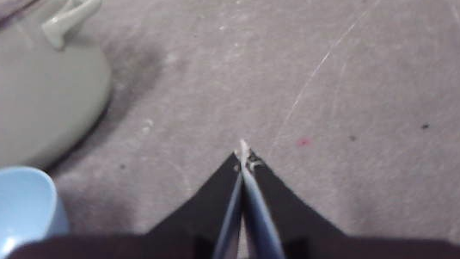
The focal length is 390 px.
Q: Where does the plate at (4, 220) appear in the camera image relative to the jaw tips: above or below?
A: In the camera image, the plate at (4, 220) is below the jaw tips.
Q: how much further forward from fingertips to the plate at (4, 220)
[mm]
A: About 112 millimetres, forward only.
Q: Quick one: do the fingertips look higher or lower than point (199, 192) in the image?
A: The fingertips are higher in the image.
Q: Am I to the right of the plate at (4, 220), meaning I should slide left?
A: yes
